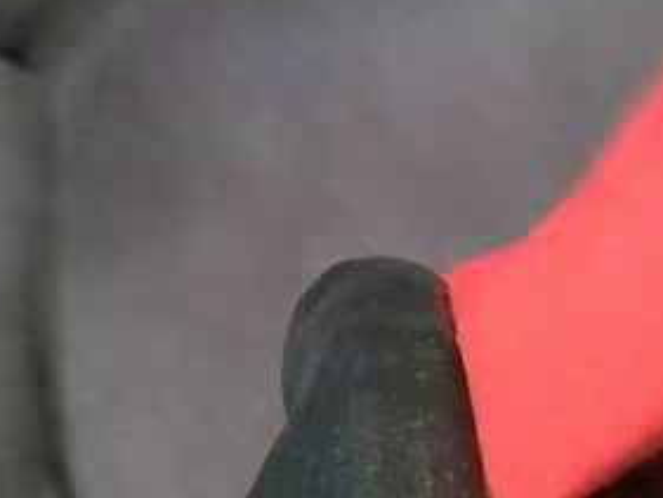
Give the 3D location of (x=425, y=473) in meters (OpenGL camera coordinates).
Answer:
(0.006, -0.014, -0.058)

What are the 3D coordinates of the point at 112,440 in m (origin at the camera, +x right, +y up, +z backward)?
(-0.105, -0.092, -0.470)

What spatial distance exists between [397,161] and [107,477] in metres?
0.206

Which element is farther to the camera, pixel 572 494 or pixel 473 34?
pixel 473 34

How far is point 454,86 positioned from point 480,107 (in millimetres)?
18

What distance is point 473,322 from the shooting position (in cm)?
7.3

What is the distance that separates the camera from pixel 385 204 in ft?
1.346

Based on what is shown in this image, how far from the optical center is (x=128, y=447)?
460 mm

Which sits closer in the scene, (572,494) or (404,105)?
(572,494)

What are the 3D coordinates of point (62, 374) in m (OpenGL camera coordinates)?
(-0.142, -0.066, -0.517)

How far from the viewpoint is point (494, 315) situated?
0.072 m

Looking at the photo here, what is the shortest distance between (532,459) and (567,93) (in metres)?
0.337

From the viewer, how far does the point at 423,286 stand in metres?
0.081

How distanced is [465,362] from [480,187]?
0.323 m

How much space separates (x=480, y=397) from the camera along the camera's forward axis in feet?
0.217

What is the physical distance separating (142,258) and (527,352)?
44.9 cm

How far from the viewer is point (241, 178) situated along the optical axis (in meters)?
0.472

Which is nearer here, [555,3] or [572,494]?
[572,494]

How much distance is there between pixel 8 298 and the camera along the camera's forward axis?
1.776ft

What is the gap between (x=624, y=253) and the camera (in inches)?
2.59

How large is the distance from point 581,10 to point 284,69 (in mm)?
159
